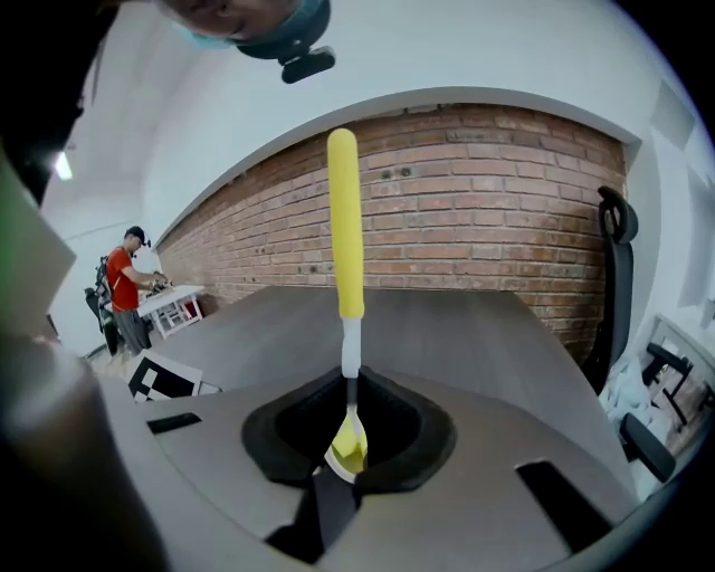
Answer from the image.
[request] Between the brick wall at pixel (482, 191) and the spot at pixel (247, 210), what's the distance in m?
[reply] 1.130
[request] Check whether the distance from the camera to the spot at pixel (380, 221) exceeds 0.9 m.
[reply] Nope
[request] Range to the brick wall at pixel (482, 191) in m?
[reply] 0.449
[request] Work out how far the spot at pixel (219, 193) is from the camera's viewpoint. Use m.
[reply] 0.894
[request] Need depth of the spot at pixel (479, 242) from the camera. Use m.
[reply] 0.506
